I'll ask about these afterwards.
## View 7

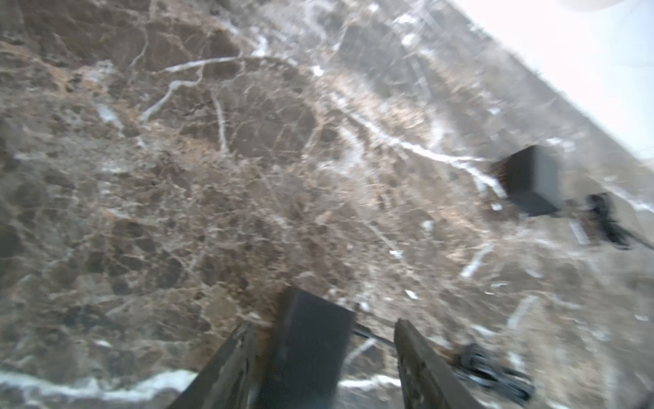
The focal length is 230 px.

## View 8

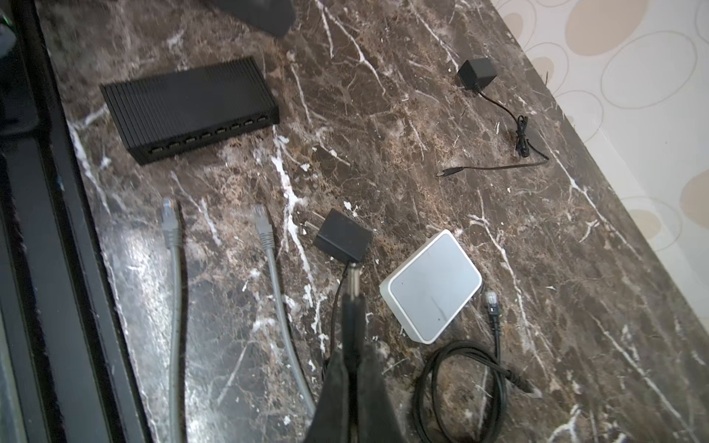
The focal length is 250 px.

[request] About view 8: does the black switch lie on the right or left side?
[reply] Left
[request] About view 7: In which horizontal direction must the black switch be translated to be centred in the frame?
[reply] Left
